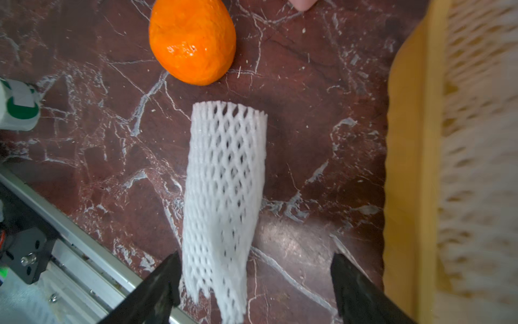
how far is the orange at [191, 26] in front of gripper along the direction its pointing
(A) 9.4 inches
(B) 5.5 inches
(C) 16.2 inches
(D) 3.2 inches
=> D
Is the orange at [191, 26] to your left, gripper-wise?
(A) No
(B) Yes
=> B
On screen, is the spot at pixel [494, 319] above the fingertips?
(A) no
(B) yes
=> A
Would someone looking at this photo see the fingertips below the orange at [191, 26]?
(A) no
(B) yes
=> B
